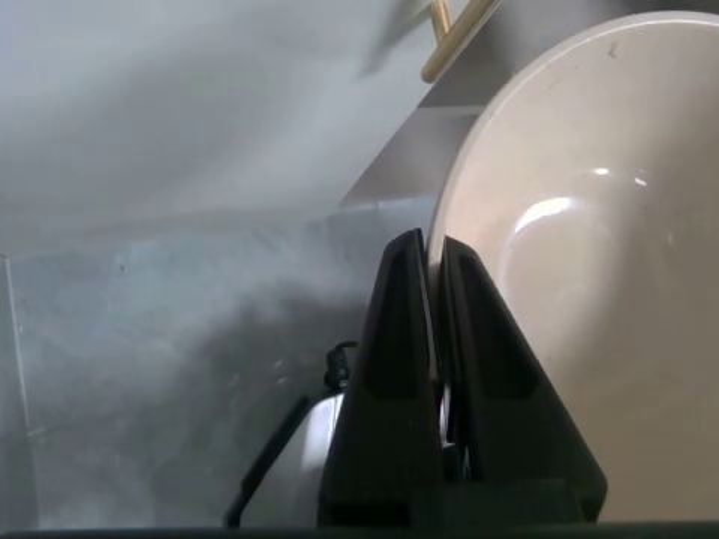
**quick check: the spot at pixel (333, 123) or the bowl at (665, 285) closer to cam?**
bowl at (665, 285)

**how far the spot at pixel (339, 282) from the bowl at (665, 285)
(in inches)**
26.2

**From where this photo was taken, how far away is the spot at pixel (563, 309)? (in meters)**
0.172

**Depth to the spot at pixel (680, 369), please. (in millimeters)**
164

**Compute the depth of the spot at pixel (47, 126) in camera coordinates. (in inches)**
12.0

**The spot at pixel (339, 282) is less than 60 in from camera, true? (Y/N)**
Y

